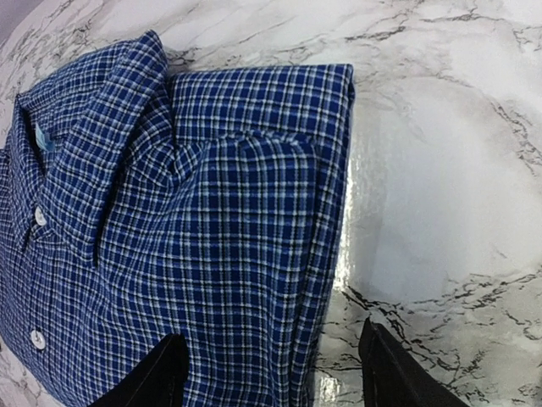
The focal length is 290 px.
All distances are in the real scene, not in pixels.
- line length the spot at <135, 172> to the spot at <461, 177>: 0.139m
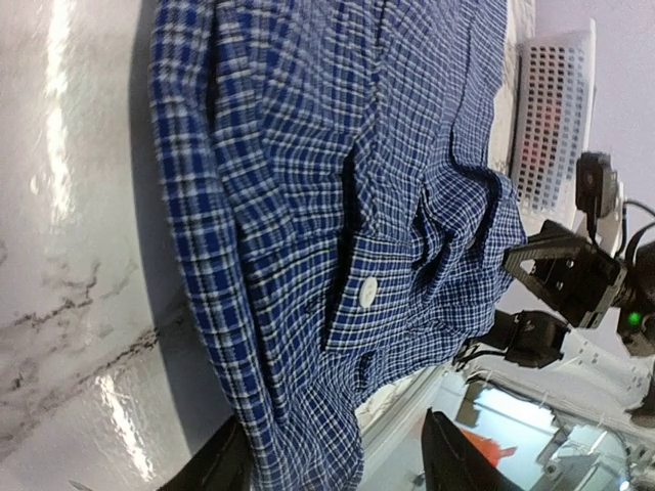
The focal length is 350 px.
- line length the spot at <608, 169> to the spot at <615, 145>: 0.439m
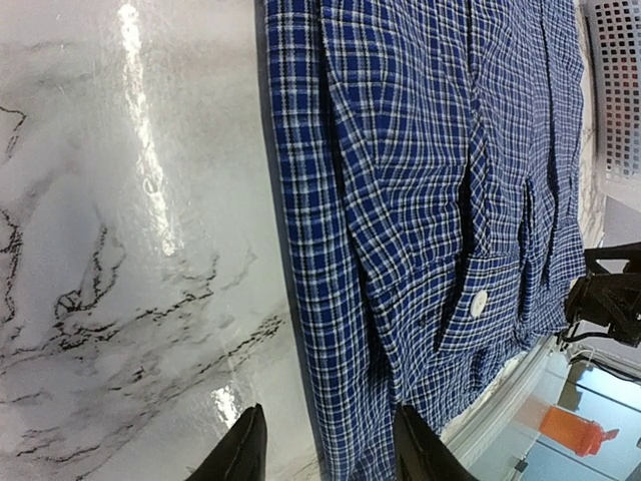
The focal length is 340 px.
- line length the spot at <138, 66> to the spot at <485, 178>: 0.132m
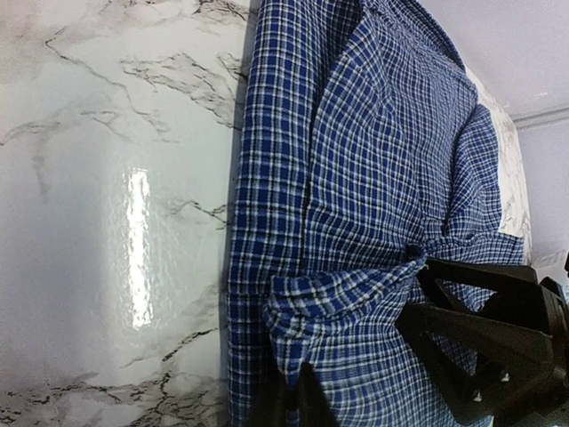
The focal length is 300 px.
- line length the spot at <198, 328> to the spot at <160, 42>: 0.111m
